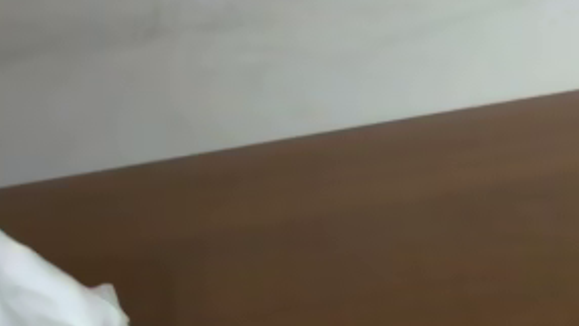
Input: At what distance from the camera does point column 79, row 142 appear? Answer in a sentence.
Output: That's 65.2 cm.
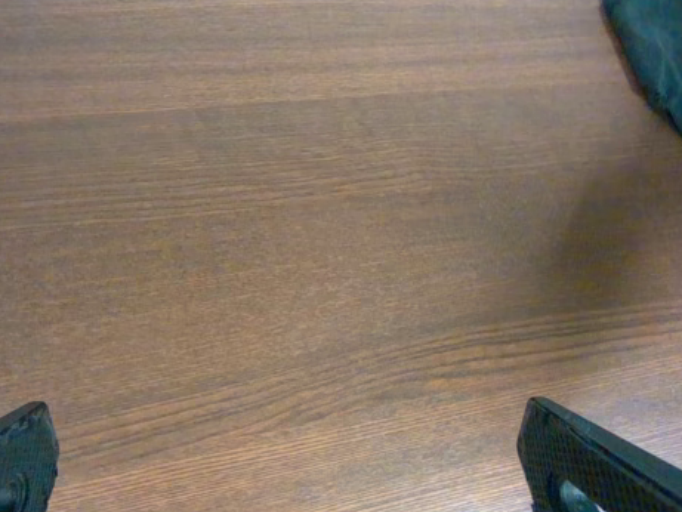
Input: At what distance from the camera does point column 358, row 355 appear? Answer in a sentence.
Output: That's 36.2 cm.
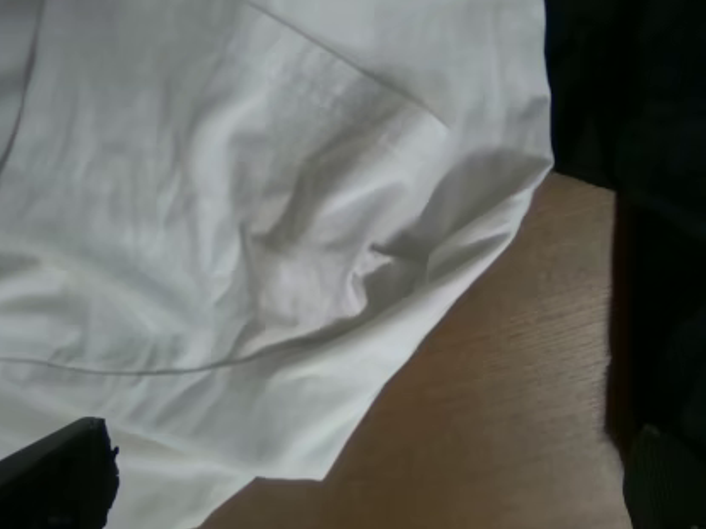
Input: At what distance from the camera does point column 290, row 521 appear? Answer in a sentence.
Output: That's 29.4 cm.
